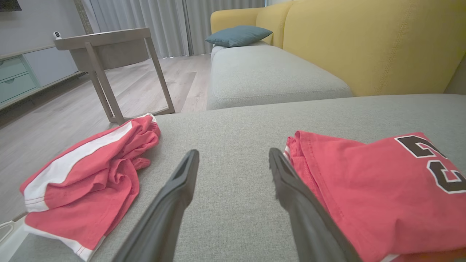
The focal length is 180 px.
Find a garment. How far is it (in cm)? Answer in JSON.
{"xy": [80, 193], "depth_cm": 22.4}
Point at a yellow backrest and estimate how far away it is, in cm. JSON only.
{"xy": [387, 44], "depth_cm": 55.4}
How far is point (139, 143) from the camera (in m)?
0.29
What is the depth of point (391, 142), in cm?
24.2
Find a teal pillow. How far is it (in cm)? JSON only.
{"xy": [240, 35], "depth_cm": 156.2}
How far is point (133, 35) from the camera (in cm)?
84.6
